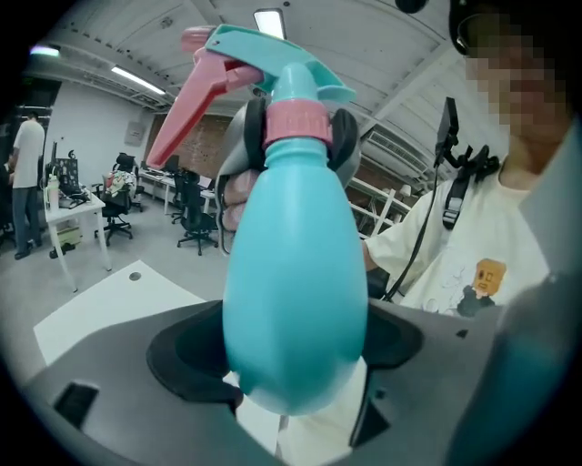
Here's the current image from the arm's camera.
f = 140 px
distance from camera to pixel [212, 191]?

Measured from the camera, pixel [212, 191] is 2800 millimeters away.

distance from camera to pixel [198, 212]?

Measured from the camera, pixel [198, 212] is 1787 millimeters away.

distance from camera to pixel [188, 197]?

Measured from the camera, pixel [188, 197] is 1667 millimeters away.

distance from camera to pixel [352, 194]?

Measured from the camera, pixel [352, 194] is 2829 millimeters away.

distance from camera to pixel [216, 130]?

Measured from the camera, pixel [216, 130] is 2727 millimeters away.

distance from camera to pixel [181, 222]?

Measured from the camera, pixel [181, 222] is 1799 millimeters away.

